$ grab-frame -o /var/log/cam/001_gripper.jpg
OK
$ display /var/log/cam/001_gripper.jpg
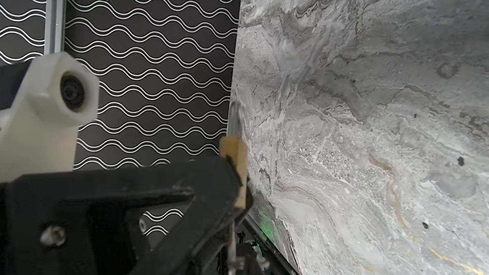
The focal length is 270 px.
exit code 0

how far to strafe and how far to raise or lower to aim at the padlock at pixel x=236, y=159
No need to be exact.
Slide 6 millimetres right and 31 millimetres up.
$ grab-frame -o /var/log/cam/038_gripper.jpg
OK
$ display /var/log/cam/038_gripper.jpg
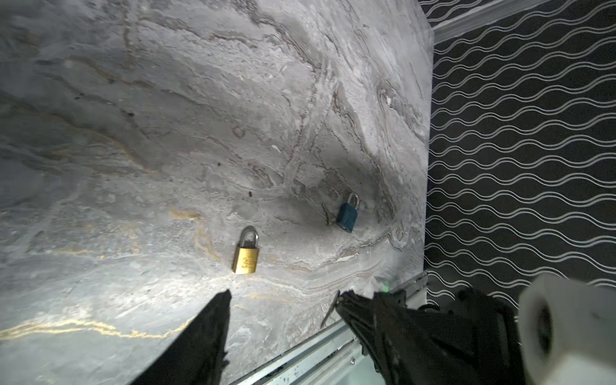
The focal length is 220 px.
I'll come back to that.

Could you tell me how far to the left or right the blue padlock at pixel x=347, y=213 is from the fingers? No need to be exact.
From here, 77 millimetres right.
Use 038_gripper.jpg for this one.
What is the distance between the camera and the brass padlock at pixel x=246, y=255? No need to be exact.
About 225 millimetres.
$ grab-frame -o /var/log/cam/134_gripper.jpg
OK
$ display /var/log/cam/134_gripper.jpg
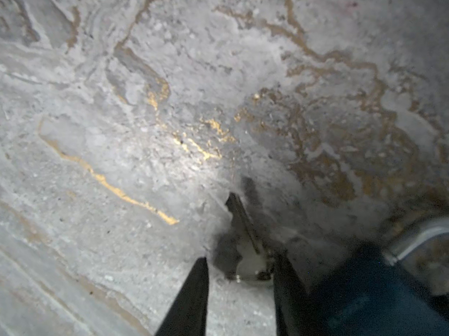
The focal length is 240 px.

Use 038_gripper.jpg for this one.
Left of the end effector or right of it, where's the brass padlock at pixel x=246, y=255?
left
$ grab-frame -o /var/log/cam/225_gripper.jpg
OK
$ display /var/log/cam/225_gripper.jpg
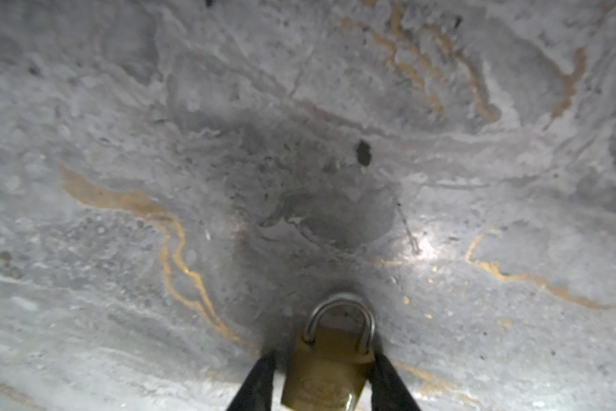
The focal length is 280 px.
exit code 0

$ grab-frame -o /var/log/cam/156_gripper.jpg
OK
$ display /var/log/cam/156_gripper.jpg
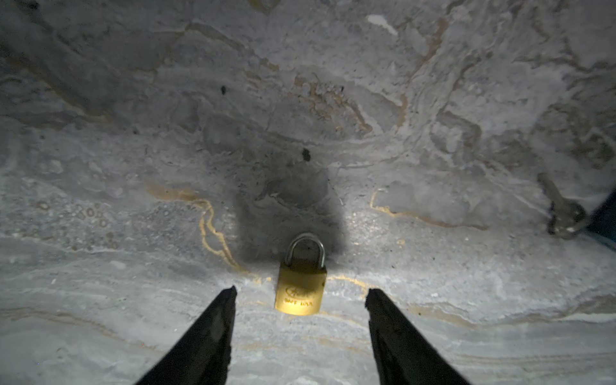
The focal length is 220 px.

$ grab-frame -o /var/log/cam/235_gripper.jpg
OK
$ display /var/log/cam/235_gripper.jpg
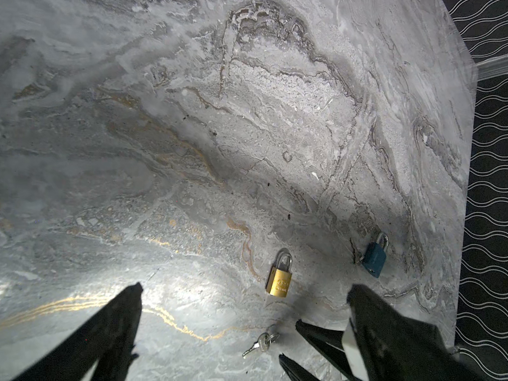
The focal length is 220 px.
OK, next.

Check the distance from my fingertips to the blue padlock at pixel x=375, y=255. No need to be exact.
Around 300 millimetres to the blue padlock at pixel x=375, y=255.
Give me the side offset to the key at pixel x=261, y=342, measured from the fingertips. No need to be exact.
Approximately 17 millimetres right.
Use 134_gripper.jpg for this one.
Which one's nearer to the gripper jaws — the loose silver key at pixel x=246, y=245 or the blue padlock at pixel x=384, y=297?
Pretty sure it's the loose silver key.
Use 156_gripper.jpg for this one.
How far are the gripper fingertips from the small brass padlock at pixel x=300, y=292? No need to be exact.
It's 16 millimetres.
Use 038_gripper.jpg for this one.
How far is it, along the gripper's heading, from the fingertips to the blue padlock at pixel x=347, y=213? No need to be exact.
About 227 millimetres along the axis.
